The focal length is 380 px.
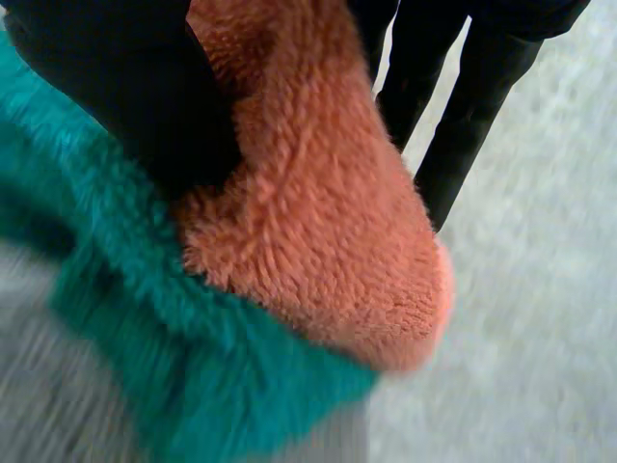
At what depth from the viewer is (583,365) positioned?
0.474m

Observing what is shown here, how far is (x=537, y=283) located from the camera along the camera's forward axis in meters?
0.485

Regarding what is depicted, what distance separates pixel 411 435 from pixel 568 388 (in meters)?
0.206

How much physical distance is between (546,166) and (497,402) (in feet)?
1.023

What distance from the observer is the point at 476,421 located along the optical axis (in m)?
0.475

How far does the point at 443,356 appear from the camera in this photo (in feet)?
1.588

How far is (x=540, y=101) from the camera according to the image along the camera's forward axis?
1.654 feet

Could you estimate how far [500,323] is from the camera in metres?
0.483

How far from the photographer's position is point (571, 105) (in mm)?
502

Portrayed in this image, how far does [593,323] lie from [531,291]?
0.085 m

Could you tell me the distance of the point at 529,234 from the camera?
1.610 ft

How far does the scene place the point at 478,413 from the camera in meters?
0.476

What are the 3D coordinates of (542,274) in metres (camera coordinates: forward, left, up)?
(0.486, -0.305, -0.059)

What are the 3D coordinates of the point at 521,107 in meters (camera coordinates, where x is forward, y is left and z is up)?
(0.505, -0.289, 0.162)

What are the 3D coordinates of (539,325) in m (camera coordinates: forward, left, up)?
(0.481, -0.299, -0.124)

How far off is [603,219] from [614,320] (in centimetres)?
12.9

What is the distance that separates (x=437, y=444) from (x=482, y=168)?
0.359 metres

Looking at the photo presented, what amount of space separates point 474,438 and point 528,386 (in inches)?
3.73
